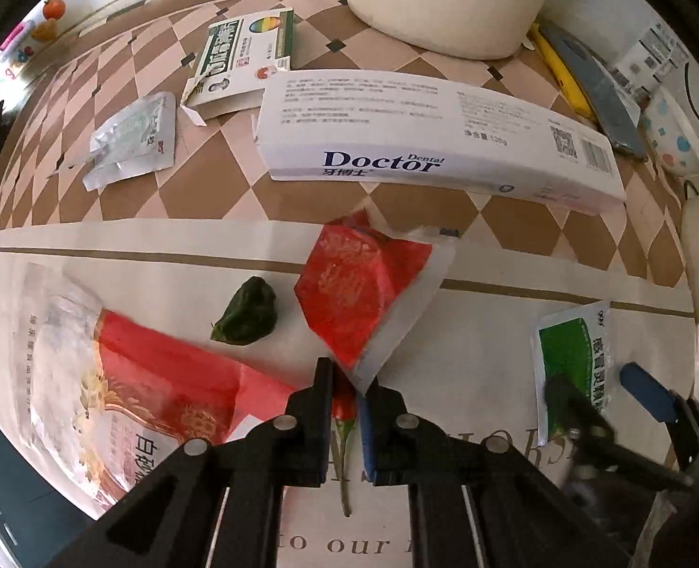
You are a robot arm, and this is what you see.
Operator: Quick one: point (359,178) or the long white toothpaste box located at (435,133), which is farther out from the camera?
Robot: Point (359,178) is the farther one.
Operator: For this image, determine the depth of the silvery pouch located at (134,139). In cm, please. No need to be exact.
Robot: 14 cm.
Operator: Estimate the camera's range to the white tablecloth located at (459,338). In cm, please. No need to be exact.
Robot: Around 13 cm.
Operator: Which is closer to the camera if you compare point (355,504) and point (114,152)?
Robot: It looks like point (355,504) is nearer.
Operator: depth of the red chili pepper located at (344,406)
In cm, please. No need to be exact.
Robot: It's 11 cm away.
Operator: Can you tell how far the sachet located at (569,352) is from the camera? In cm, please. No need to be exact.
Robot: 13 cm or so.
Operator: distance the red chili pepper located at (344,406) and the white tablecloth located at (459,338)
In cm, please. No need to be exact.
Robot: Approximately 6 cm.
Operator: For this image, determine the depth of point (556,303). In cm, please. No need to be exact.
Robot: Looks like 13 cm.
